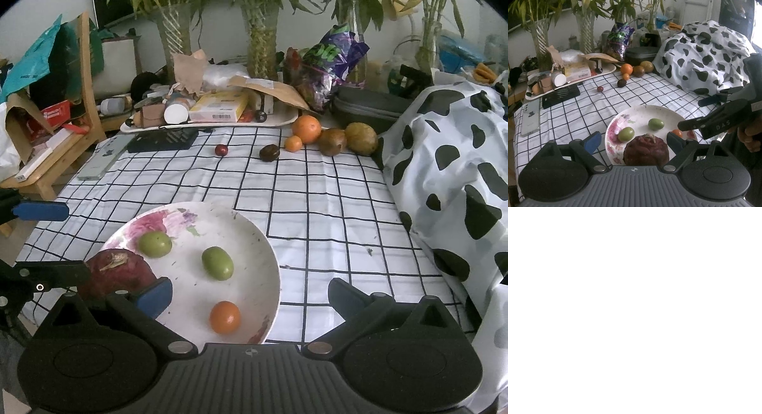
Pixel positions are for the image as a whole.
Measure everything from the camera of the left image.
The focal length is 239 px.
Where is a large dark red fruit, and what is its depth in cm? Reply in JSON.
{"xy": [118, 272], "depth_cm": 16.4}
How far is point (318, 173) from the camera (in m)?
0.343
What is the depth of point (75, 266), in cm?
12.1
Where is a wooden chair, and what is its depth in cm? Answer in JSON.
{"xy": [93, 133], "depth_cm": 75.7}
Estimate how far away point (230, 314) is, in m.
0.187
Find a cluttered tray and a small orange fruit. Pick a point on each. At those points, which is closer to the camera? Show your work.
Cluttered tray: pixel (212, 126), depth ~ 44.9 cm
Small orange fruit: pixel (225, 317), depth ~ 18.6 cm
Depths: 18.6 < 44.9
Answer: small orange fruit
